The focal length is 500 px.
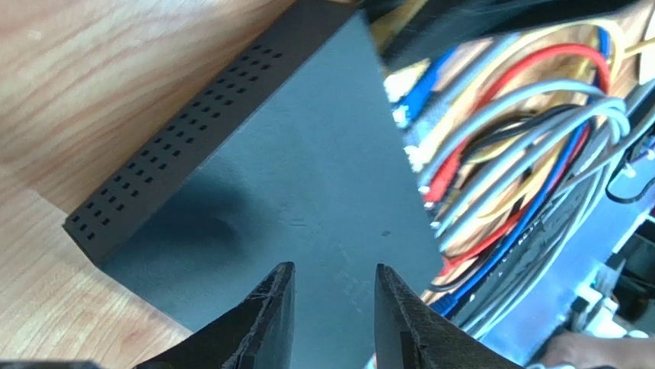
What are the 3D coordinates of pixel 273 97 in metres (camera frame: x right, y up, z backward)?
(-0.015, 0.024, -0.138)

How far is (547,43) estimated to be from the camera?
0.942 ft

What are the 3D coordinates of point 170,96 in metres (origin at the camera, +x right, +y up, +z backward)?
(-0.046, 0.025, -0.146)

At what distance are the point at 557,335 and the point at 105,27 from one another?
102.3 centimetres

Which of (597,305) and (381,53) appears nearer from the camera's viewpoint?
(381,53)

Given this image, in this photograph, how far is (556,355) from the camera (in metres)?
0.925

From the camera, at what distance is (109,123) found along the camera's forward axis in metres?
0.137

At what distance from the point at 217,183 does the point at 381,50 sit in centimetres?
7.4

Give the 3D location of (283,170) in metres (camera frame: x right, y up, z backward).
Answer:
(-0.013, 0.004, -0.153)

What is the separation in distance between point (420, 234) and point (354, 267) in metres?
0.039

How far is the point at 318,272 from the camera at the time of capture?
7.42 inches

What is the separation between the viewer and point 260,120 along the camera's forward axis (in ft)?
0.456

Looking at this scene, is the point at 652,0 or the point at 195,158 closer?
the point at 195,158

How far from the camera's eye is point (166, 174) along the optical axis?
13.6cm

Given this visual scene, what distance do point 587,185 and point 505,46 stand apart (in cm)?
30.7

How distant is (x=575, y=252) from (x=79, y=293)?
659 millimetres

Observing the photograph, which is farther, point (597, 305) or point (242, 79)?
point (597, 305)

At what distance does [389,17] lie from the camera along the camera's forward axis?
17.3 centimetres

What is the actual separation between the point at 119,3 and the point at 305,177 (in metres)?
0.071

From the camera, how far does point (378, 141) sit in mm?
177

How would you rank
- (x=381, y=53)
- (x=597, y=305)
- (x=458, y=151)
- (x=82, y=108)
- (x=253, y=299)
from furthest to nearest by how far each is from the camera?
(x=597, y=305)
(x=458, y=151)
(x=381, y=53)
(x=82, y=108)
(x=253, y=299)

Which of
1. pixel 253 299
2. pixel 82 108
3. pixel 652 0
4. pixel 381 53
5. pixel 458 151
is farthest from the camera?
pixel 652 0

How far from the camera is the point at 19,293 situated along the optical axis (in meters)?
0.144
